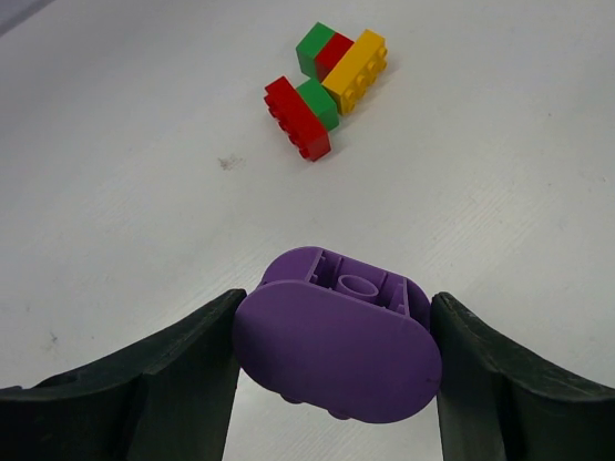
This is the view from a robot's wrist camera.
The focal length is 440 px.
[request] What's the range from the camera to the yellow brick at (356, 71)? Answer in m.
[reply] 0.341 m
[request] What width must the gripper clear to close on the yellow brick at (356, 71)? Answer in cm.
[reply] 3.3 cm
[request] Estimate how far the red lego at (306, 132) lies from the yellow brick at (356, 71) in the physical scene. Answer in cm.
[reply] 6.5 cm
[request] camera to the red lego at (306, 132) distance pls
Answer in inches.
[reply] 13.0 in
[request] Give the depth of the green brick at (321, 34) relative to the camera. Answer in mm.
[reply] 353 mm
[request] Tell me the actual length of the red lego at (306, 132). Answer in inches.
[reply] 2.7 in
